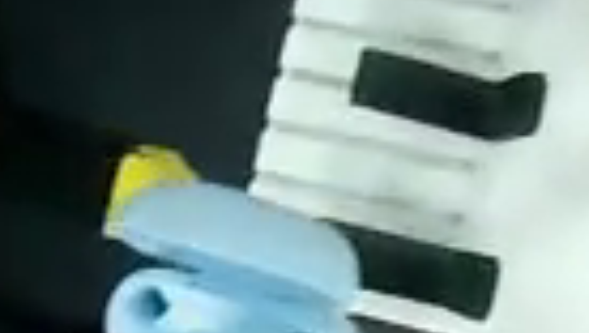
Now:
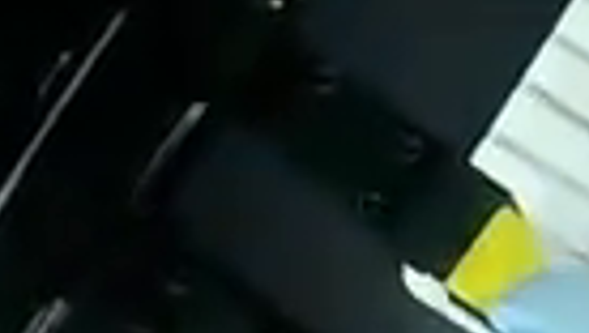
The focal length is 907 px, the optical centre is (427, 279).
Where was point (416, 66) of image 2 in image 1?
[185, 94]
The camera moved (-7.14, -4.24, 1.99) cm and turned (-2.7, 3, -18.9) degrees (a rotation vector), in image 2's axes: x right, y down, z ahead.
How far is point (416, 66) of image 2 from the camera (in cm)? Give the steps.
Match in image 1: (185, 94)
Lens distortion: too large to triangulate
Depth ≈ 30.7 cm
